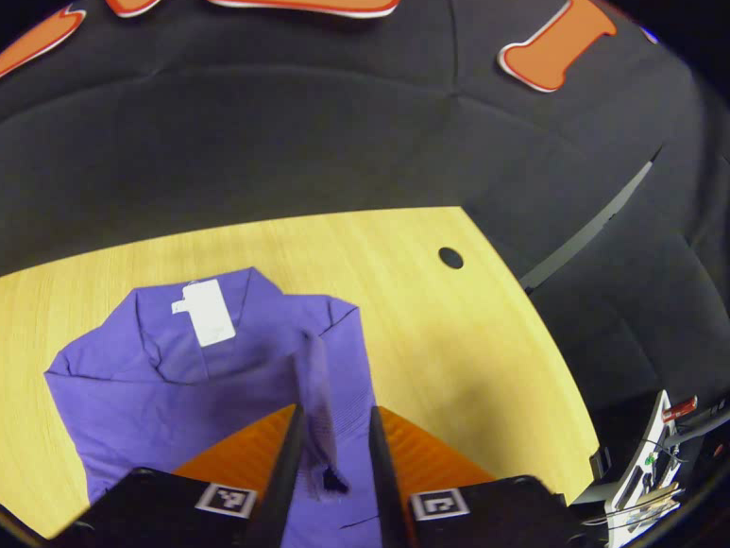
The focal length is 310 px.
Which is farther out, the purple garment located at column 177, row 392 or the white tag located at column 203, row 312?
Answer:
white tag
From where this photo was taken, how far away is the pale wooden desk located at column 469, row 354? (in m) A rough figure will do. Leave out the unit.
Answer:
0.46
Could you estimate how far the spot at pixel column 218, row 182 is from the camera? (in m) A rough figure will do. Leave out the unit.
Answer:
0.37
